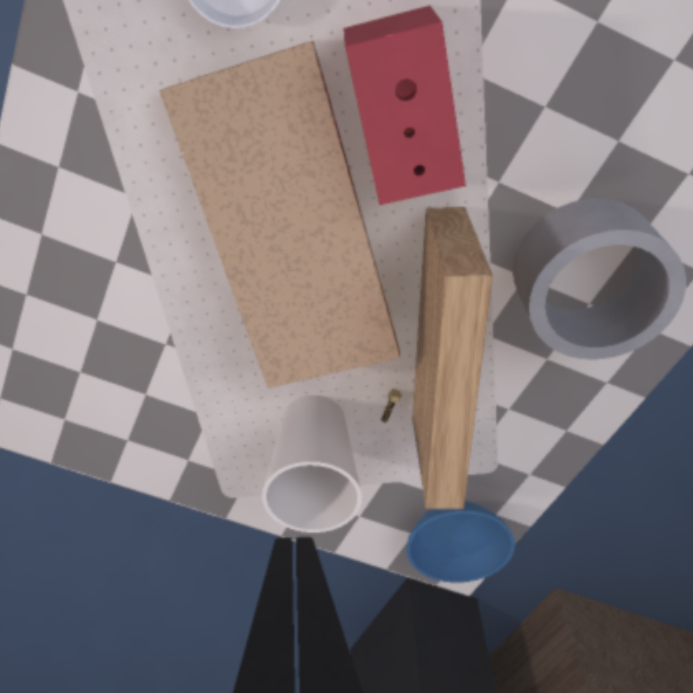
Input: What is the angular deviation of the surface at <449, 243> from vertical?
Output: 0°
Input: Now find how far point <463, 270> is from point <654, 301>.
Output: 156 mm
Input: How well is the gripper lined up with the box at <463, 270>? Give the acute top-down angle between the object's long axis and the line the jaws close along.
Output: 89°
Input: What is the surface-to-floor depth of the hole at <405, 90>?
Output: 9 mm
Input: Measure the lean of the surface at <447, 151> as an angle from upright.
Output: 90°
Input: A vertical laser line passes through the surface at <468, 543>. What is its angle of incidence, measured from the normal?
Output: 0°
